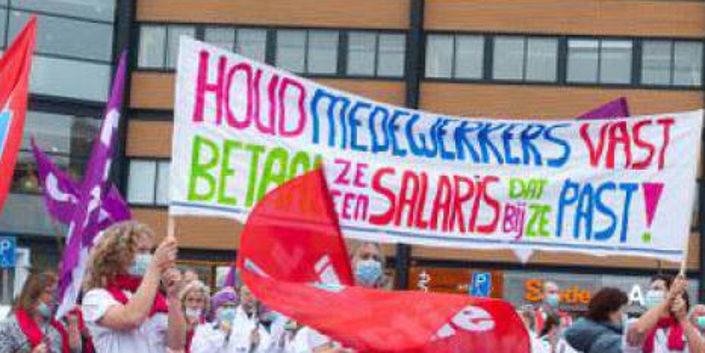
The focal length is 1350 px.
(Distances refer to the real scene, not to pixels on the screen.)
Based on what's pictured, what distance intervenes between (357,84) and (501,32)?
13.7 ft

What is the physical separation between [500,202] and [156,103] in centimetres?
3062

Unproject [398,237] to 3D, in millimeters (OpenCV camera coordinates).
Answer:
(278, 365, 8137)

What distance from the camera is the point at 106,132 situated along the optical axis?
31.5ft

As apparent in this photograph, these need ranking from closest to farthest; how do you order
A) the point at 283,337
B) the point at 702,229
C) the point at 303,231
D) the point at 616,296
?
1. the point at 303,231
2. the point at 616,296
3. the point at 283,337
4. the point at 702,229

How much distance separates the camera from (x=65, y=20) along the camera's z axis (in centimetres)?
3739

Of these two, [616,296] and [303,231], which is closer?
[303,231]

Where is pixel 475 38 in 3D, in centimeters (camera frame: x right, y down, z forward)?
(339, -378, 3705)

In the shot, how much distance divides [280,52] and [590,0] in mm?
8649

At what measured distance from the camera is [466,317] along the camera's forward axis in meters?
7.37

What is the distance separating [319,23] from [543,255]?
887 cm

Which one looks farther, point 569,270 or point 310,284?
point 569,270

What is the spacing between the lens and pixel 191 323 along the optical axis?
11.4m

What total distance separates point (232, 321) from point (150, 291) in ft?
20.5

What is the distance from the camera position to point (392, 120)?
8303 millimetres

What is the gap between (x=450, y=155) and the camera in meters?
8.39

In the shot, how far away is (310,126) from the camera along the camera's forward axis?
8.14 meters

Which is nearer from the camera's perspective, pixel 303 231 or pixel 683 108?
pixel 303 231

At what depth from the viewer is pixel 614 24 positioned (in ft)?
119

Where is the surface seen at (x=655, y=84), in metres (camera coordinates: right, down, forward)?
(8.22, -2.52, 36.21)

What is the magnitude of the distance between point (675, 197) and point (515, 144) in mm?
1072

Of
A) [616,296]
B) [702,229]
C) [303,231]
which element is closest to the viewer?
[303,231]

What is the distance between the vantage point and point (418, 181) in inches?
326
